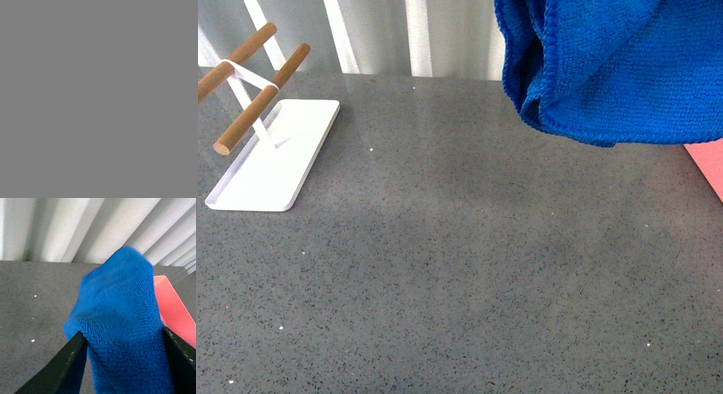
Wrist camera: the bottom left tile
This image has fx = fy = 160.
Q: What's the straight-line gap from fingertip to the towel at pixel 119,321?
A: 0.3 in.
